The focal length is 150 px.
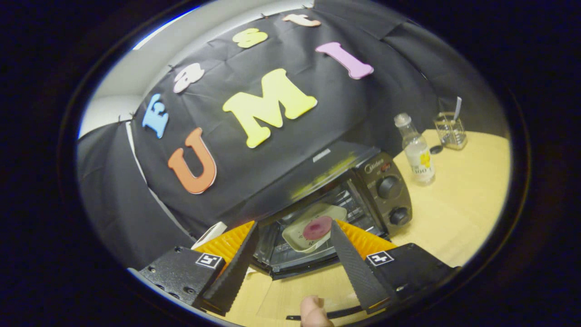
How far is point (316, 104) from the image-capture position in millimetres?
522

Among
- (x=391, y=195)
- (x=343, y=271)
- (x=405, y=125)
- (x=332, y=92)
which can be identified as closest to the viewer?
(x=391, y=195)

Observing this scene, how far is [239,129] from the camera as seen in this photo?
0.56 metres

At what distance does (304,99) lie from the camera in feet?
1.71

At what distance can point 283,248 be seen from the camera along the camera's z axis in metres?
0.33

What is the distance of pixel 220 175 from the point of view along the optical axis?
1.961 ft

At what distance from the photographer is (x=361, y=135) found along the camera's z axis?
1.730 feet

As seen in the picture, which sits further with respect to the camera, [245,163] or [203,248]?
[245,163]

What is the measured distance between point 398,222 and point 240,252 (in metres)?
0.24

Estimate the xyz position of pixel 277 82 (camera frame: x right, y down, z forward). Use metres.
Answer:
(-0.058, -0.402, 0.517)

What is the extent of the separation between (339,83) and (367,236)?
62.3 cm

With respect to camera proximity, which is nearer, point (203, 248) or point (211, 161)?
point (203, 248)

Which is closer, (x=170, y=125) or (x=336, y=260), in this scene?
(x=336, y=260)

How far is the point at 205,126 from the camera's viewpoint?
0.56 m

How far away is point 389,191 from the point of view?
16.8 cm

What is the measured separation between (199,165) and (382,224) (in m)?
0.72

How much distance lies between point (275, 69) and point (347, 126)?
0.42m

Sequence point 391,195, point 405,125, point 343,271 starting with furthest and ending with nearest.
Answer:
point 405,125
point 343,271
point 391,195

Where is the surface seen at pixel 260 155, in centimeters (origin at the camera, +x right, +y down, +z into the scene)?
(-12.2, -5.2, 57.1)

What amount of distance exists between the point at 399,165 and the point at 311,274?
48.9 cm

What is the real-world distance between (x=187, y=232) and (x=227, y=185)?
58.0 cm

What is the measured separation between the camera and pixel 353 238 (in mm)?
100

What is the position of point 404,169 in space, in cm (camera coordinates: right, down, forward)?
(38.2, 1.1, 38.5)
